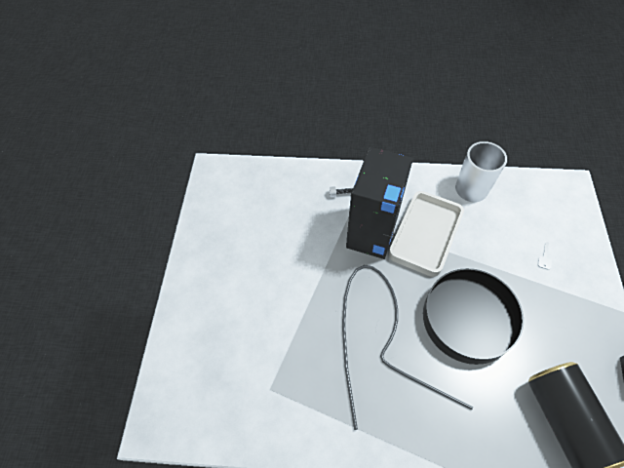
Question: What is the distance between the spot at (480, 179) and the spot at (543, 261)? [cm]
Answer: 16.2 centimeters

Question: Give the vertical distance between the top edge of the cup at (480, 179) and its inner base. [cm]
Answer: 7.8 centimeters

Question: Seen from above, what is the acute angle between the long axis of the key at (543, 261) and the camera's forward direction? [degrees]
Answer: 22°

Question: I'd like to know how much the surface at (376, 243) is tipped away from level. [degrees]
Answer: 90°

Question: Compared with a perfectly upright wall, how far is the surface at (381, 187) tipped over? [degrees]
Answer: 90°

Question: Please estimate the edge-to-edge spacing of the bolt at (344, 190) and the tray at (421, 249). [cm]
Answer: 8.2 centimeters

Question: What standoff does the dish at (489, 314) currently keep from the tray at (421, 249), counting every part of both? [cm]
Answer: 1.2 centimeters

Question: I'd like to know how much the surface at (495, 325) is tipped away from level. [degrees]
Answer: 0°

